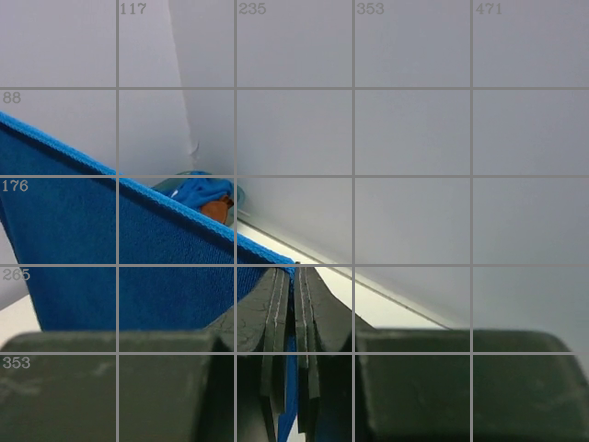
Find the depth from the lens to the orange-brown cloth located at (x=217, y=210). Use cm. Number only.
92.8
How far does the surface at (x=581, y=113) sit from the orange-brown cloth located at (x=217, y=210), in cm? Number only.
74.2
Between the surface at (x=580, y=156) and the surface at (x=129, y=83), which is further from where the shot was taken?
surface at (x=129, y=83)
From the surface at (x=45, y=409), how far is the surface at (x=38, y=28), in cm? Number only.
85.9
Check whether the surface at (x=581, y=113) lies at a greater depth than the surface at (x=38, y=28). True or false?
False
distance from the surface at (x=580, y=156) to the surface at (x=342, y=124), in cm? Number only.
39.4
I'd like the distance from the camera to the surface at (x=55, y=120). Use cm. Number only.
74.7
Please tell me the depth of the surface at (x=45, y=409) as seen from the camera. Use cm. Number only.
2.8
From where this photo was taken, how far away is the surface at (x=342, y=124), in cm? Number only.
73.1
